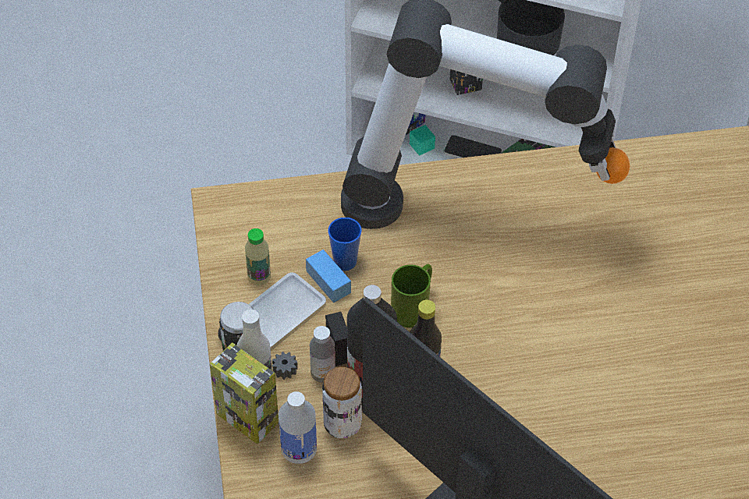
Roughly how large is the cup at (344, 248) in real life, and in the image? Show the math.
True span ≈ 10.5 cm
Opposite edges: (344, 217), (344, 270)
Span in the image = 270 - 217 = 53 px
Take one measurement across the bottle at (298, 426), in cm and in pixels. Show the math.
True span ≈ 6.3 cm
Opposite edges: (280, 428), (315, 426)
Span in the image = sqrt((315 - 280)^2 + (428 - 426)^2) = 35 px
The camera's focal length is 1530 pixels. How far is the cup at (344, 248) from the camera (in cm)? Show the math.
Distance = focal length * true span / span in the image = 1530 * 10.5 / 53 = 303.1 cm
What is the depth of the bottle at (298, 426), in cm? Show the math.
Distance = focal length * true span / span in the image = 1530 * 6.3 / 35 = 275.4 cm
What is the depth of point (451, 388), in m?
2.388
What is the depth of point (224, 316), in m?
2.765
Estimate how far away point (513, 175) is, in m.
3.180
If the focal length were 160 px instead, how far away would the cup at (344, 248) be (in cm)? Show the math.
Distance = focal length * true span / span in the image = 160 * 10.5 / 53 = 31.7 cm
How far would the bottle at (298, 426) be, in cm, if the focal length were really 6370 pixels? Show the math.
Distance = focal length * true span / span in the image = 6370 * 6.3 / 35 = 1146.6 cm
